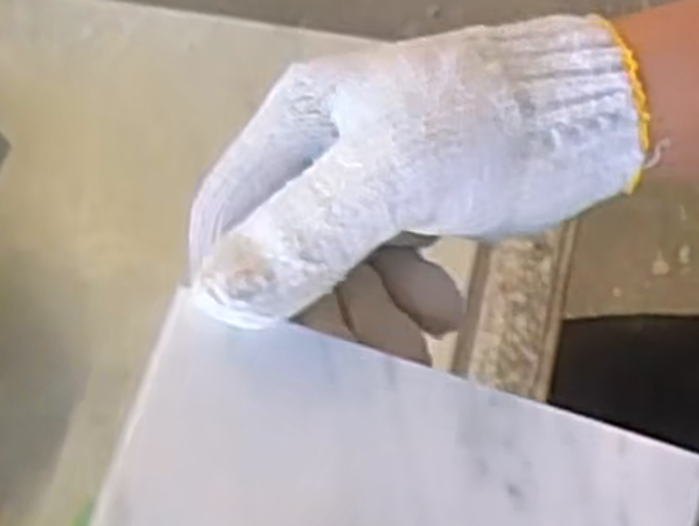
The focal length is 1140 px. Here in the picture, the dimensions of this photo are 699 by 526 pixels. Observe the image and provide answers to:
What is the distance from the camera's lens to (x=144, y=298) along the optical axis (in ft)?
1.482

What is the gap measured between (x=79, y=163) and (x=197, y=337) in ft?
0.688

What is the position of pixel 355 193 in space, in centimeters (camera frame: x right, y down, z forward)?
(0.2, -1.8, 29.4)

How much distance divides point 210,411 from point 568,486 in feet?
0.320

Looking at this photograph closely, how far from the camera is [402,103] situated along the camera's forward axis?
0.301 m

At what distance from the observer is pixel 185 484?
0.289m

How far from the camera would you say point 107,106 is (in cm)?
49.7

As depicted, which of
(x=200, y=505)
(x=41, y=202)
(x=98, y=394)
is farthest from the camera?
(x=41, y=202)

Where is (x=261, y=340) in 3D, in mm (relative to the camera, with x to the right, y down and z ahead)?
(-22, 20, 299)

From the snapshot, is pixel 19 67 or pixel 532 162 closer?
pixel 532 162

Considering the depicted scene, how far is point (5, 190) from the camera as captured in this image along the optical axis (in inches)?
18.85

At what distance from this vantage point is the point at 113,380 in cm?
43.5

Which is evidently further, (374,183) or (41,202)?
(41,202)

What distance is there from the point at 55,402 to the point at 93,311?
39mm

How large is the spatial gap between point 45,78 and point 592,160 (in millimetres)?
275

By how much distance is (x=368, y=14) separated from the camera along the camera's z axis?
218.0 cm

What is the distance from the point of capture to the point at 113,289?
1.495ft

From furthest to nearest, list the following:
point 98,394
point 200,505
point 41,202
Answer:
point 41,202
point 98,394
point 200,505

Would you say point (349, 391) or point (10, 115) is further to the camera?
point (10, 115)

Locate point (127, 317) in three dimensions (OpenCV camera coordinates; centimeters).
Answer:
(-8.4, 2.1, 44.8)

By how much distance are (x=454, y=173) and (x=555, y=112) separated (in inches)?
1.28

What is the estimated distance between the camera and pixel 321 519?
0.293 m

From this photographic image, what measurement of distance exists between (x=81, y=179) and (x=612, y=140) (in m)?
0.246
